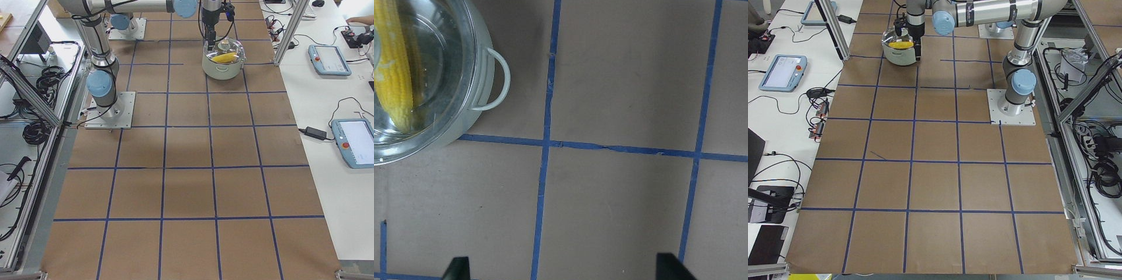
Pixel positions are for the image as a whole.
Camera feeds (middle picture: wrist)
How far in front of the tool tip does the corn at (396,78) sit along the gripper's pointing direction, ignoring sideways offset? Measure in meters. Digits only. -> 0.222
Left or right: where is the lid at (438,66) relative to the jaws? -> left
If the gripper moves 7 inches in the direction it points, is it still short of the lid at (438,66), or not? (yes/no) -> Yes
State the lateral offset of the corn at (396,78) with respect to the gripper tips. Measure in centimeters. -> left: 18.3
